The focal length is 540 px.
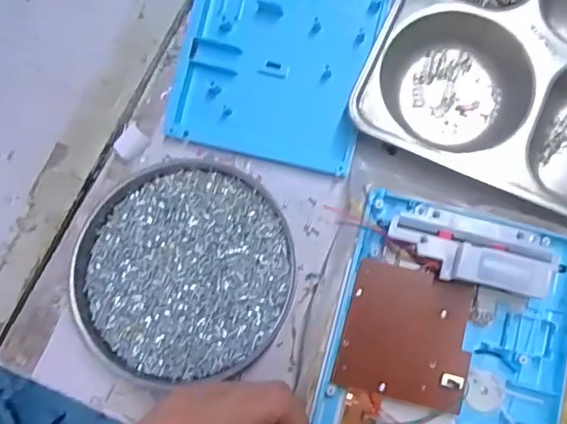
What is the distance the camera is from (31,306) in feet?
1.266

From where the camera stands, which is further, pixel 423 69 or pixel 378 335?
pixel 423 69

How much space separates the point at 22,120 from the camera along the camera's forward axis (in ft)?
1.326

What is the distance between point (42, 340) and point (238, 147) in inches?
6.91

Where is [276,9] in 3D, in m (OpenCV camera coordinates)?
(-0.003, -0.141, 0.372)

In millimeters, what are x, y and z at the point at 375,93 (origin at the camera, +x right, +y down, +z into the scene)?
(60, -76, 334)

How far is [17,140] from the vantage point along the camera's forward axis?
15.91 inches

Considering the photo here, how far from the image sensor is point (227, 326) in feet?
1.170

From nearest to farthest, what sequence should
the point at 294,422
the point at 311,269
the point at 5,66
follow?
the point at 294,422, the point at 311,269, the point at 5,66

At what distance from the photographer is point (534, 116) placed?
0.323 m

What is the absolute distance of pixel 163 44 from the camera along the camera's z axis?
40.0 centimetres

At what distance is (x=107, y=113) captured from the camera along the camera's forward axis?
0.395 metres

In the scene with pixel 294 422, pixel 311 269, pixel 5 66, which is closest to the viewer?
pixel 294 422

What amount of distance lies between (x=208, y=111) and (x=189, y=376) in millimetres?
173

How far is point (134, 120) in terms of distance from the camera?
0.396 meters

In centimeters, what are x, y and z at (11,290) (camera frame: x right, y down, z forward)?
(-17.0, 4.9, 38.7)

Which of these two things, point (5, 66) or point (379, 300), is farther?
point (5, 66)

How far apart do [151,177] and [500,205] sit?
230mm

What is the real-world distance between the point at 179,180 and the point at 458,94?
0.199m

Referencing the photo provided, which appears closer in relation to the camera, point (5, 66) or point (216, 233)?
point (216, 233)

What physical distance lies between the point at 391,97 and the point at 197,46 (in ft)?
0.458

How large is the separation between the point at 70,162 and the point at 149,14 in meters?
0.118

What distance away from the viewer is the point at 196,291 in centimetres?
36.5
